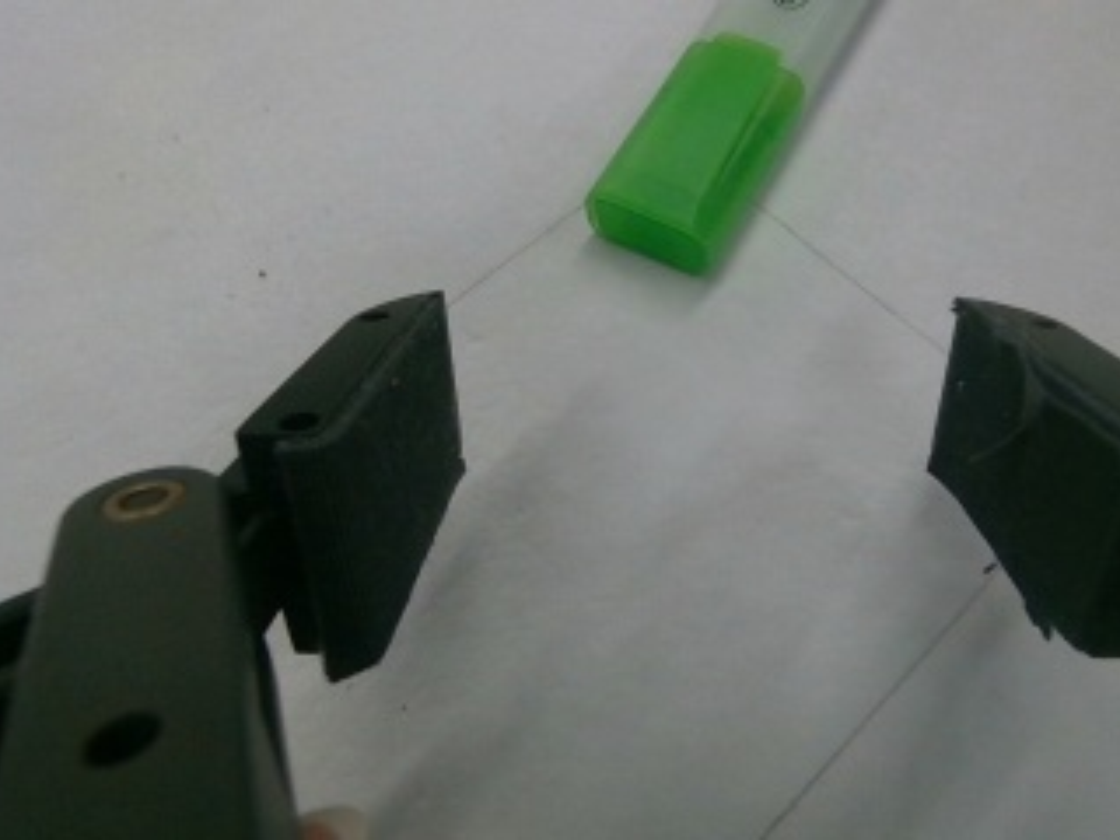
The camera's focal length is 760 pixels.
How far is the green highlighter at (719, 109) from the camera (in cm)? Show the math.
True size ≈ 2.3 cm
Edges: (670, 81), (782, 146)
Apparent size = √((782 − 670)² + (146 − 81)²) = 129 px
Depth = focal length × true size / apparent size = 760 × 2.3 / 129 = 13.6 cm
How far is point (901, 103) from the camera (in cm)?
14.8
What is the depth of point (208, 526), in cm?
6.7
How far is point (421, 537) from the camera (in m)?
0.095
